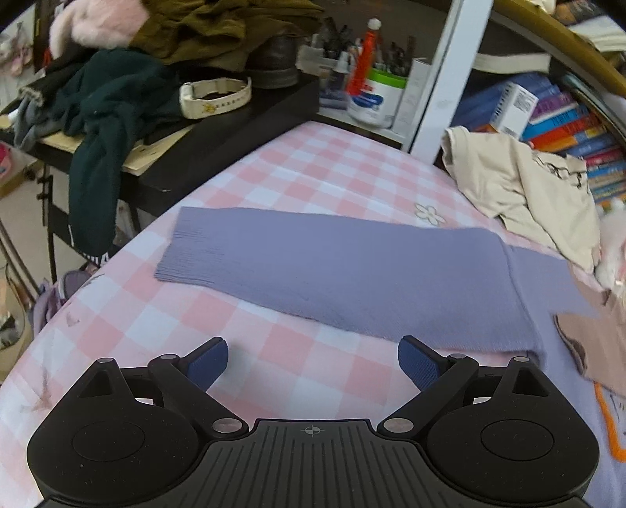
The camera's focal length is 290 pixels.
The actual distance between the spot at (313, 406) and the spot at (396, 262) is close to 13 cm.
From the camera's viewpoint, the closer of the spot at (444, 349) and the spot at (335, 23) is the spot at (444, 349).
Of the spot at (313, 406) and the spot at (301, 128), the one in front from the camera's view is the spot at (313, 406).
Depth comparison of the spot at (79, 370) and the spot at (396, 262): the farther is the spot at (396, 262).
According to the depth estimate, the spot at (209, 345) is 12 cm from the camera.
